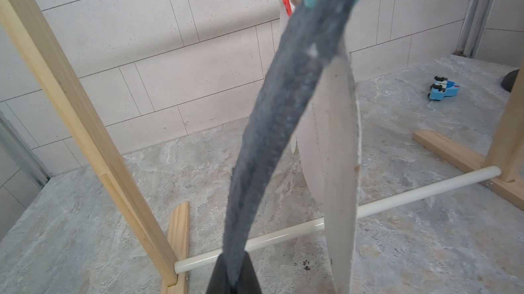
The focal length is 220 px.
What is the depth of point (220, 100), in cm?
57.7
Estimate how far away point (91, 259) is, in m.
0.330
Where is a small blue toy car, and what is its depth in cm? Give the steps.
Pixel: (445, 88)
Edge pixels: (431, 85), (454, 95)
Span in the image = √((454 - 431)² + (95 - 85)²) = 25 px
Physical span ≈ 4.8 cm
Distance = focal length · physical span / span in the image = 220 · 4.8 / 25 = 42.2 cm
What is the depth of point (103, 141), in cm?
19.1
